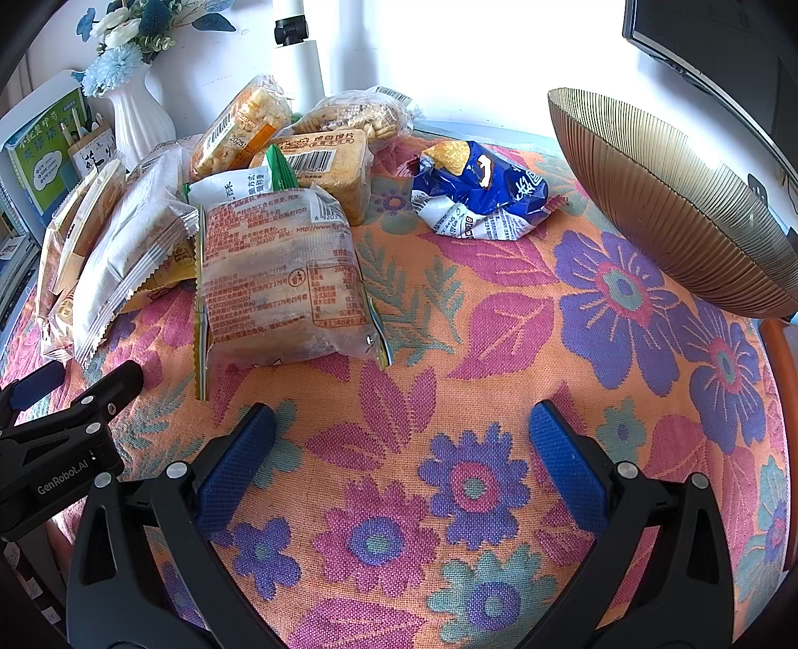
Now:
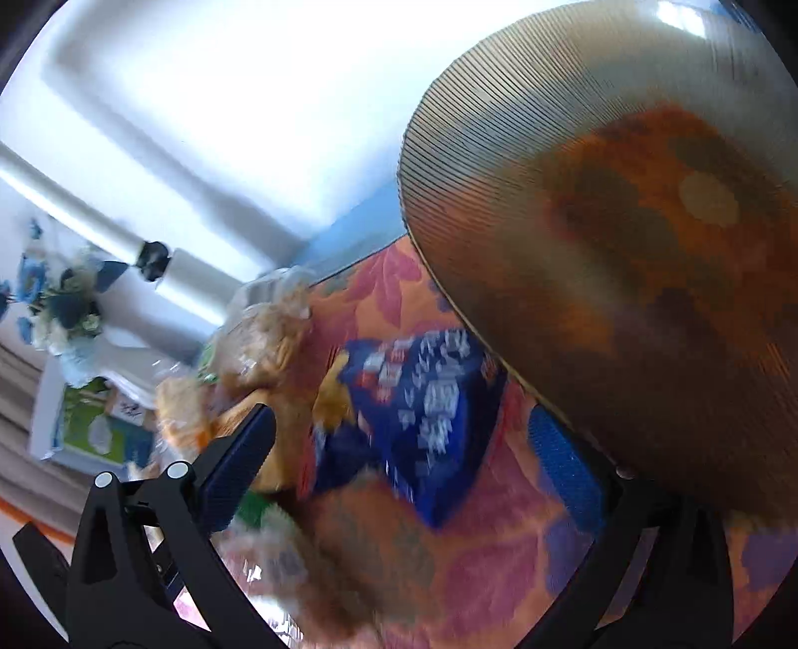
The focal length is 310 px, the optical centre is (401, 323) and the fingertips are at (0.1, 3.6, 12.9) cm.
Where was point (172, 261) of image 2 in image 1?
[308, 42]
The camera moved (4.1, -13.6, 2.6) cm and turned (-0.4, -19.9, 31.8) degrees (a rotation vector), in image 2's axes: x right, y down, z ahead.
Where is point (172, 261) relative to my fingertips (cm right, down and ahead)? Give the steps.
In image 1: (308, 42)
Lens distortion: too large to triangulate
Depth ≈ 18.5 cm
Right of the camera ≈ -17.5 cm
Down from the camera ≈ -4.7 cm
From the fingertips = (right, down, depth) − fingertips = (-17.5, -4.7, 18.5) − (0.1, 3.6, 12.9) = (-17.6, -8.3, 5.6) cm
If I closed now, would that point be between the fingertips? no
